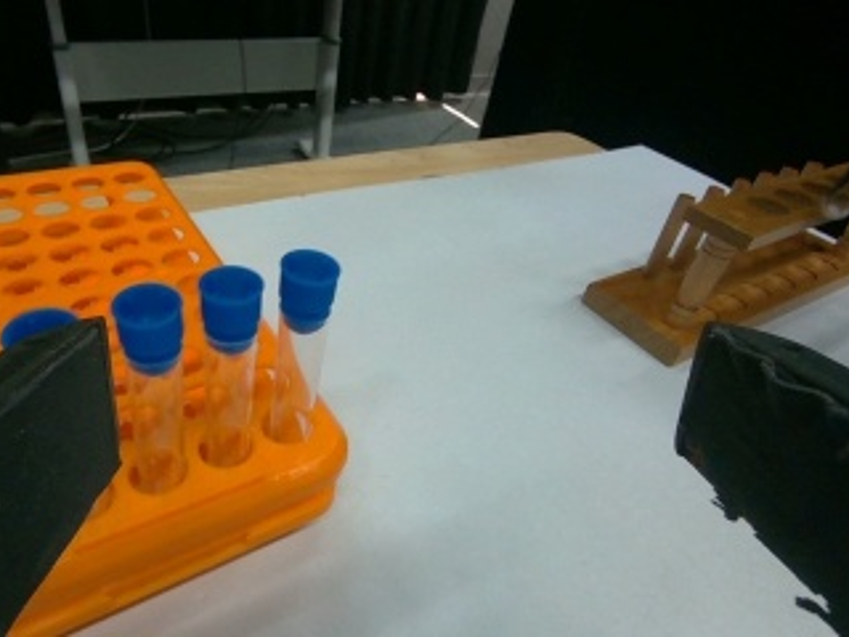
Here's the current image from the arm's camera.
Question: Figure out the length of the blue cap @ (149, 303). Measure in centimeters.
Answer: approximately 2.2 cm

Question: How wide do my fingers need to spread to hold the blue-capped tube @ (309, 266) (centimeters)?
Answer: approximately 1.3 cm

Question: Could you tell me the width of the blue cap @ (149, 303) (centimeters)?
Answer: approximately 1.4 cm

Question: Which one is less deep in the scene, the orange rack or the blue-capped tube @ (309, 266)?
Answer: the blue-capped tube

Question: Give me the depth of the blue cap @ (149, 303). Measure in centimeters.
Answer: approximately 13.9 cm

